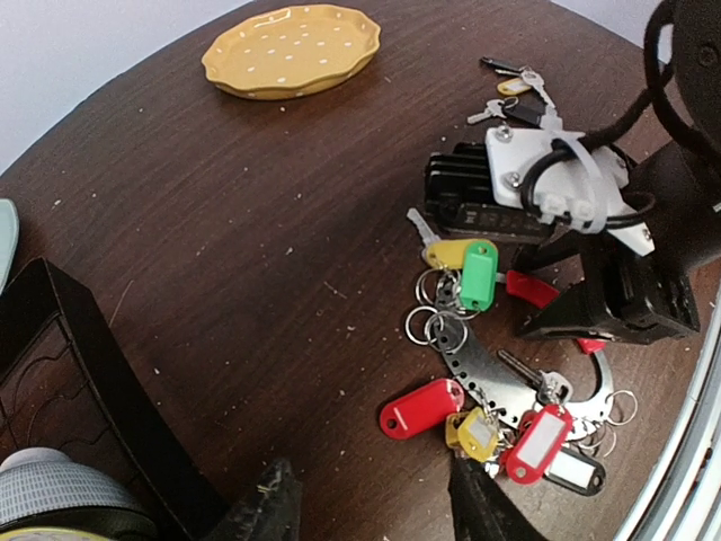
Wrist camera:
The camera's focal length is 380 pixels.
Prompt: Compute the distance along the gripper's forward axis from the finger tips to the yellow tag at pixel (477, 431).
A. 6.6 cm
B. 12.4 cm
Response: A

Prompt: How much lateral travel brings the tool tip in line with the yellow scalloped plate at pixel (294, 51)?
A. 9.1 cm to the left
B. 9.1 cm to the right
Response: A

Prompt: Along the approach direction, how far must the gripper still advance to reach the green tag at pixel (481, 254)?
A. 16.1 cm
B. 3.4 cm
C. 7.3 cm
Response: A

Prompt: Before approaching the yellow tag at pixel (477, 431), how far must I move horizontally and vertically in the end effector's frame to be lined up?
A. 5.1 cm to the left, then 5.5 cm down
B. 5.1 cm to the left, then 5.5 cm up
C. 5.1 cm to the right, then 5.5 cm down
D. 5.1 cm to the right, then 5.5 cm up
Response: C

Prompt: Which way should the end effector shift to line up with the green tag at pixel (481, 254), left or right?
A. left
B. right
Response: B

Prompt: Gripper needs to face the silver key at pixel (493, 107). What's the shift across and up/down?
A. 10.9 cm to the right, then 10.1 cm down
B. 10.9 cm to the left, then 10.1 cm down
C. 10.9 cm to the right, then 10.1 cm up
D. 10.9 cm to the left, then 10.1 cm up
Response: C

